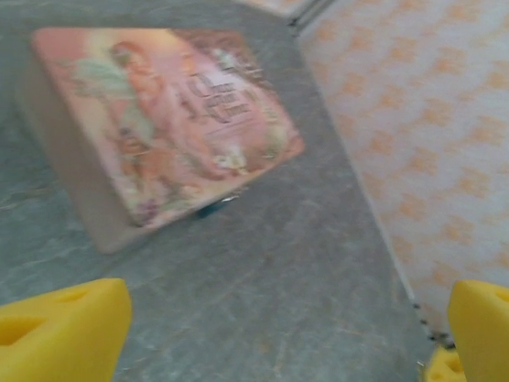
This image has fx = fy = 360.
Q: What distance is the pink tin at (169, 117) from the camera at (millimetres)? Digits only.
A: 324
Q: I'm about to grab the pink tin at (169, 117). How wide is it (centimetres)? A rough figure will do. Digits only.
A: 18
